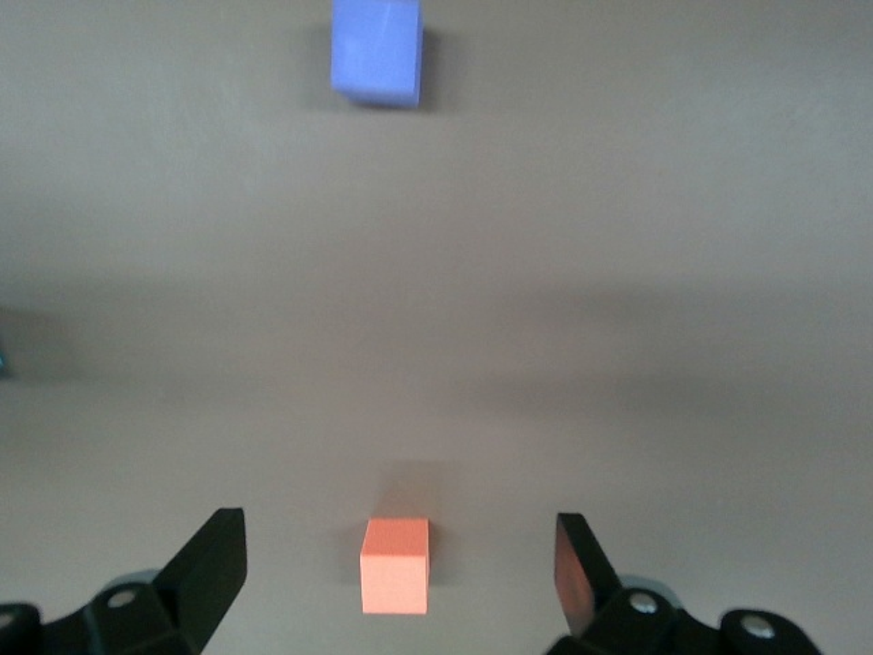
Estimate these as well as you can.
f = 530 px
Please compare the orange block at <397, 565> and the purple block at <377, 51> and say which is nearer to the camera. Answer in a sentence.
It's the purple block.
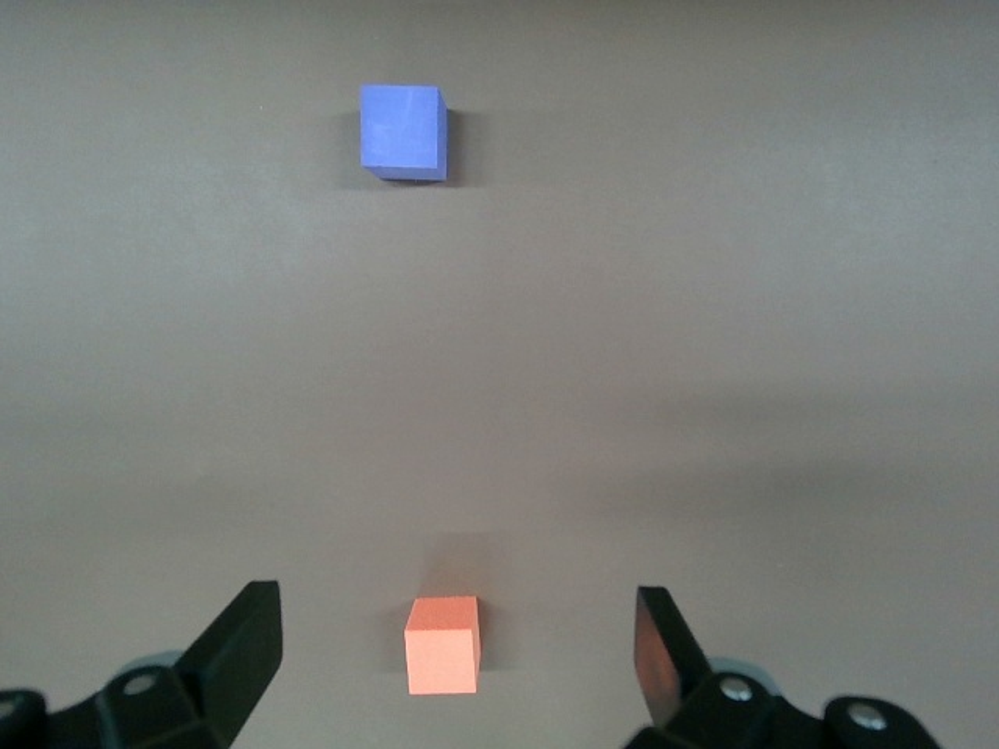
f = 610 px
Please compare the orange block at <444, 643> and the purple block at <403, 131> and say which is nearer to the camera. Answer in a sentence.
It's the purple block.
